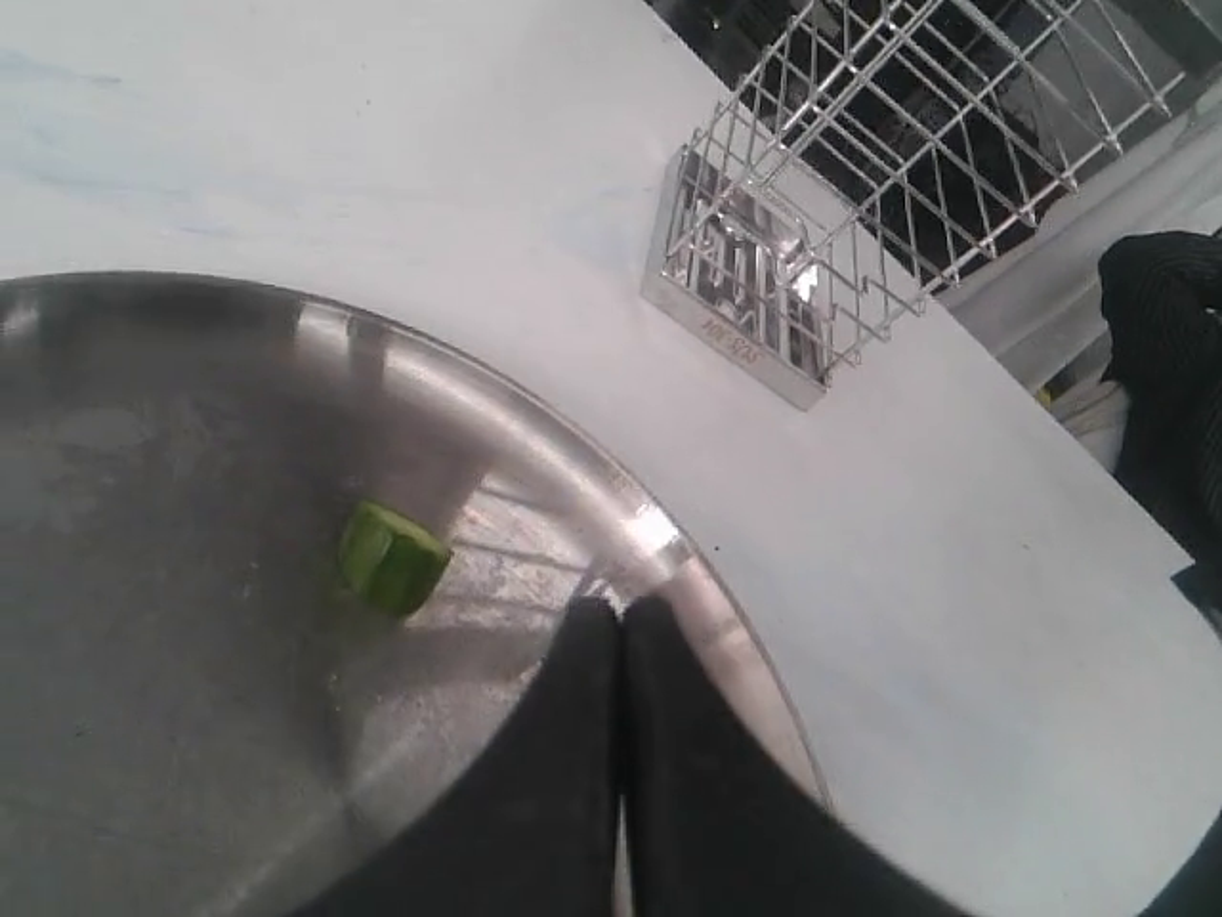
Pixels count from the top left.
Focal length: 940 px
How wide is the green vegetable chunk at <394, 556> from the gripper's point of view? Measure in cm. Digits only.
2.5

